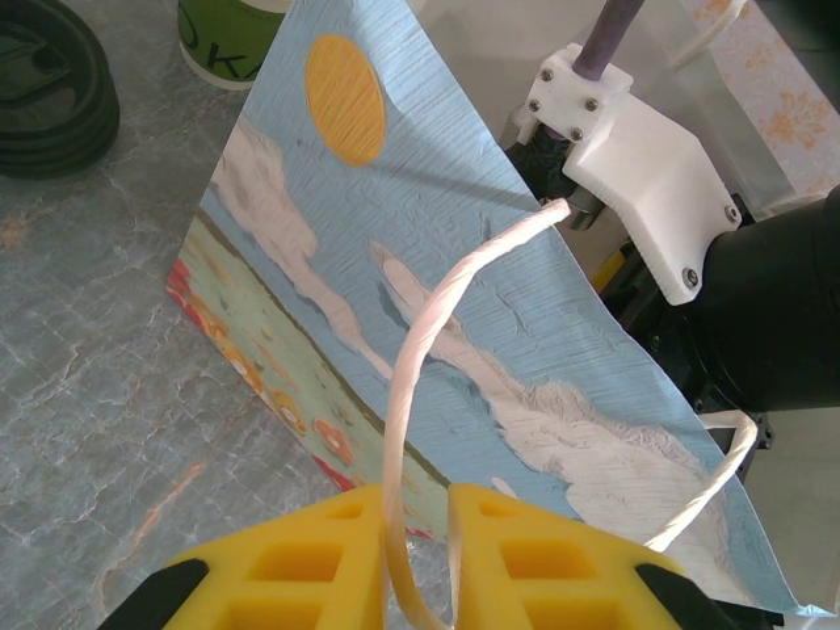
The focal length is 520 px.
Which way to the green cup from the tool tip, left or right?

Left.

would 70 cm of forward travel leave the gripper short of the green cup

No.

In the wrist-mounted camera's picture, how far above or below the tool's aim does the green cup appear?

Up: 9.0 cm.

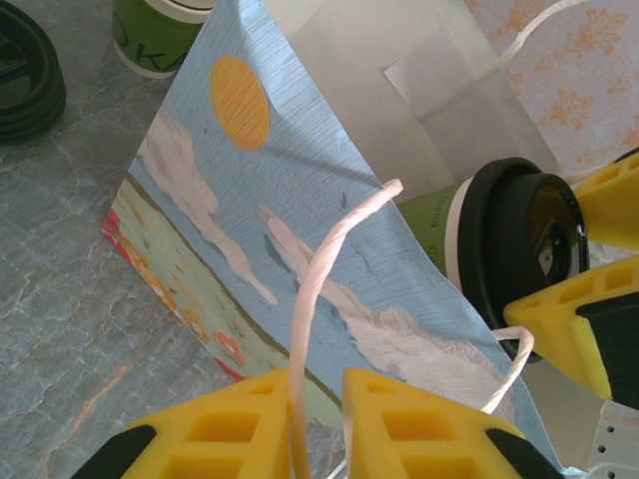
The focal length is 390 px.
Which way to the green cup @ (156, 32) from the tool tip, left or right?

Left.

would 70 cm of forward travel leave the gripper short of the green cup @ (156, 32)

No.

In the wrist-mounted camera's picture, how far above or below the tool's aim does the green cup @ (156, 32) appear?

Up: 8.6 cm.

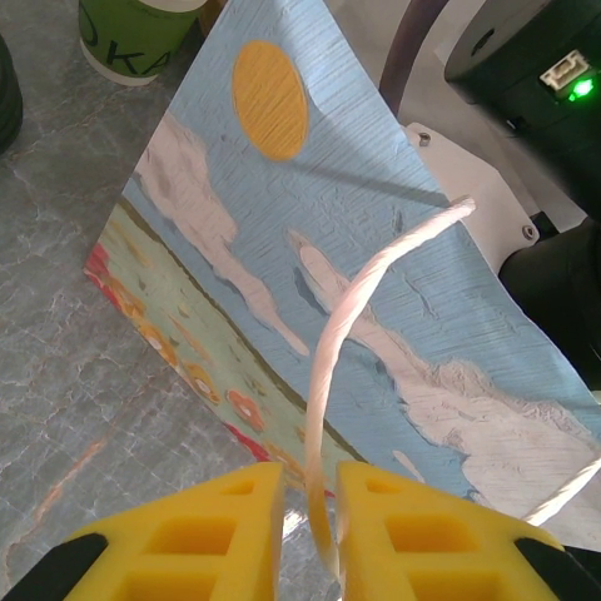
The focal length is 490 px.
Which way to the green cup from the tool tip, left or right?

Left.

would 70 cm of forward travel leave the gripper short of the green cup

No.

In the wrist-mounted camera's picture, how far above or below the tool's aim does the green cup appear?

Up: 8.8 cm.

